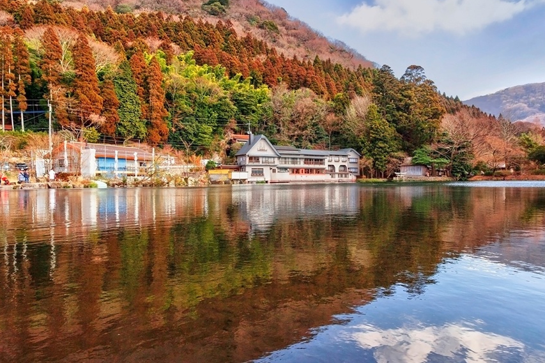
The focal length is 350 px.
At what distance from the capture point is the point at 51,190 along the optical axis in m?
23.8

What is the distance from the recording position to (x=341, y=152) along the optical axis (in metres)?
50.1

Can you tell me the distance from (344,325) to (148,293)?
2.35 metres

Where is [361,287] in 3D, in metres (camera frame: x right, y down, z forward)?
(1.15, 1.36, 4.45)

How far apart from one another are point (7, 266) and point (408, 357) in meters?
5.73

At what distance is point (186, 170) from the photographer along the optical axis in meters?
37.7

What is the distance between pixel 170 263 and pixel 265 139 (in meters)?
39.6

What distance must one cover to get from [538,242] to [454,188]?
74.0ft

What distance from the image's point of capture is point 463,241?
23.5 feet

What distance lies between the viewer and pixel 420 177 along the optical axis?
4730 cm

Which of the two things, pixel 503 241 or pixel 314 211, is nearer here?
pixel 503 241

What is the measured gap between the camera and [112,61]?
130 ft

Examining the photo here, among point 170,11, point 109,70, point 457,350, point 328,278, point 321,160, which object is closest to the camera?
point 457,350

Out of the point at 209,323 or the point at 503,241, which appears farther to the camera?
the point at 503,241

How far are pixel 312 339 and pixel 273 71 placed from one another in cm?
5958

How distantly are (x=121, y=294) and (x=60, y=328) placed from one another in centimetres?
92

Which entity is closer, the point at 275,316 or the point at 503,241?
the point at 275,316

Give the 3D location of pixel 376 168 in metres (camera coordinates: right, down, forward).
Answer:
(14.92, -1.87, 50.07)

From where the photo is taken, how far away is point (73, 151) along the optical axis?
3122 cm

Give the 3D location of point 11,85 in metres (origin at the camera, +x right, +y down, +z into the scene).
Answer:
(-23.60, -8.71, 32.52)

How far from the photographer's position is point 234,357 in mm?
2805

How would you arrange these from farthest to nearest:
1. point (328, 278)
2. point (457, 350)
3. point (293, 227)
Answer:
1. point (293, 227)
2. point (328, 278)
3. point (457, 350)

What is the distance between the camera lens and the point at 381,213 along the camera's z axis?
38.8 ft
